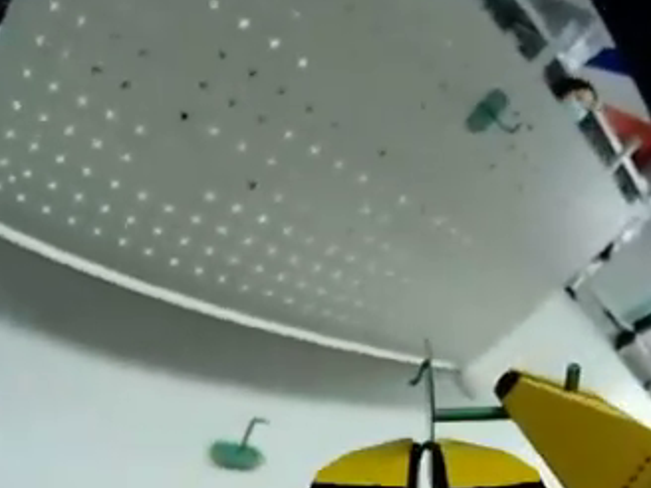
How much farther than the spot at pixel (x=193, y=108) is the spot at pixel (x=624, y=72) from the camera? No need to be exact.
=> 281 centimetres.
What depth does the camera see the spot at pixel (x=538, y=276) at? No need to be exact.
=> 53 centimetres.
What is the distance between the camera and the spot at pixel (x=122, y=383)? No need to be exact.
=> 30 centimetres.
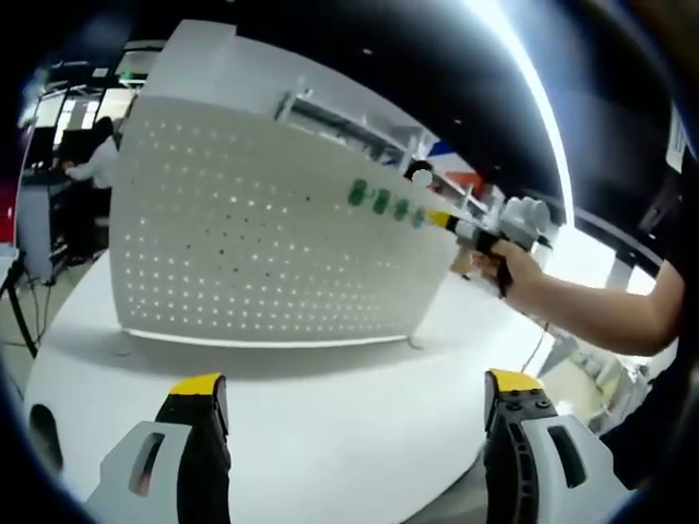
How much farther than the spot at pixel (x=204, y=295) is the spot at pixel (x=322, y=128) from the camera? No need to be exact.
=> 210 centimetres.
What depth does the camera see the spot at pixel (x=352, y=325) at? No need to be exact.
=> 49 centimetres.
What is the distance between the camera and the spot at pixel (x=368, y=107)? No need to be exact.
=> 260 centimetres.
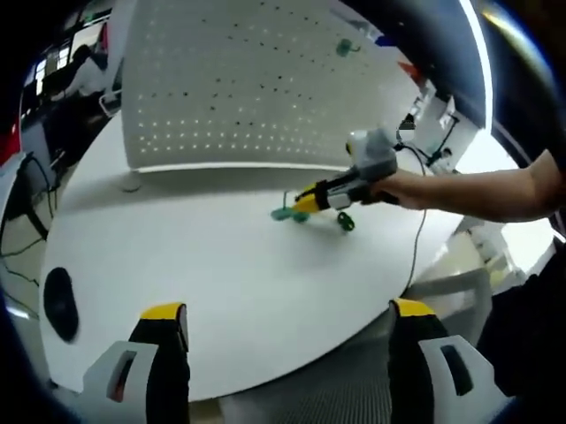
How much farther than the spot at pixel (x=180, y=257) is the spot at pixel (x=314, y=87) from the camera? No need to be exact.
=> 8 centimetres.
What depth does the camera see the spot at pixel (x=132, y=253) at? No need to be exact.
=> 19 centimetres.
What is the distance between the camera and the spot at pixel (x=260, y=337)? No need to be exact.
=> 19 centimetres.
